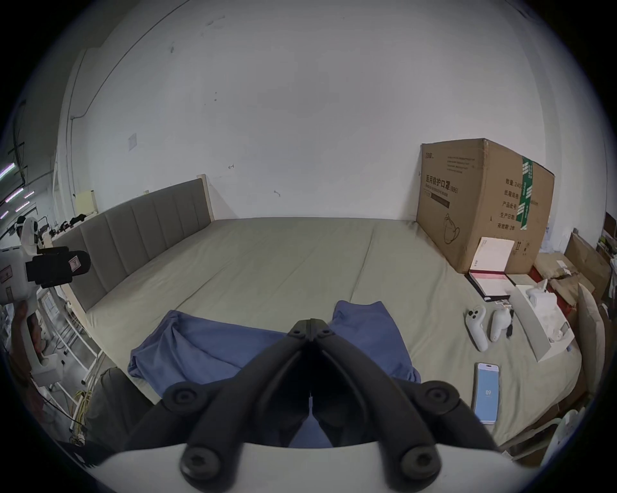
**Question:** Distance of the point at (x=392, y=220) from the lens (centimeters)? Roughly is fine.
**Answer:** 108 centimeters

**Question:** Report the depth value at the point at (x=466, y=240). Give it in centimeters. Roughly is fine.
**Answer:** 51 centimeters

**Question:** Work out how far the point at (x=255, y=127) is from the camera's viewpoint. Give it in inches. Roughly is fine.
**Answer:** 39 inches

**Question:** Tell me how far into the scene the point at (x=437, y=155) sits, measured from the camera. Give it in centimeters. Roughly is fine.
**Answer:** 69 centimeters

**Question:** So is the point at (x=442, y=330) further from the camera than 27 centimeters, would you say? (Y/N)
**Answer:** Y

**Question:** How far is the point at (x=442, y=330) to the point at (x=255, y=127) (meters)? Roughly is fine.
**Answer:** 1.37 meters

